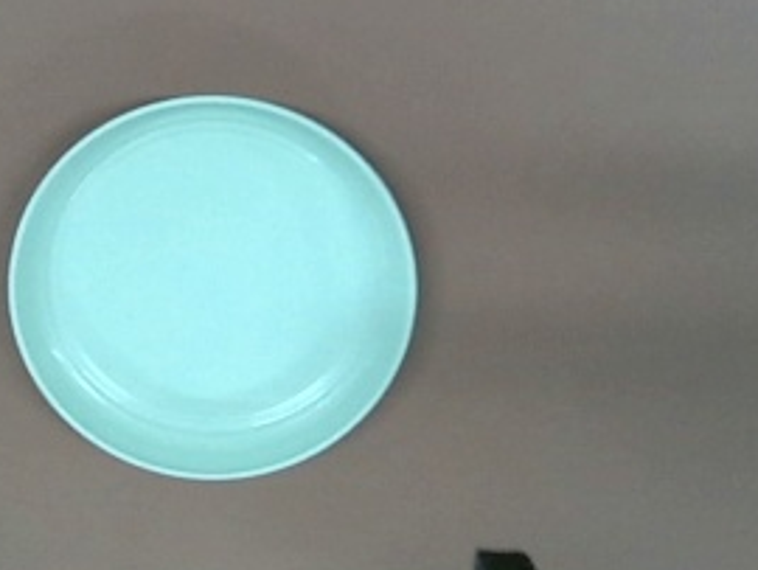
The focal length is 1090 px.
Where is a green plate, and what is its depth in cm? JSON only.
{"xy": [214, 287], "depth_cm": 55.3}
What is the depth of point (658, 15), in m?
0.52
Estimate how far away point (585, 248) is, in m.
0.55
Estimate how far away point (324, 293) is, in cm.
55.1
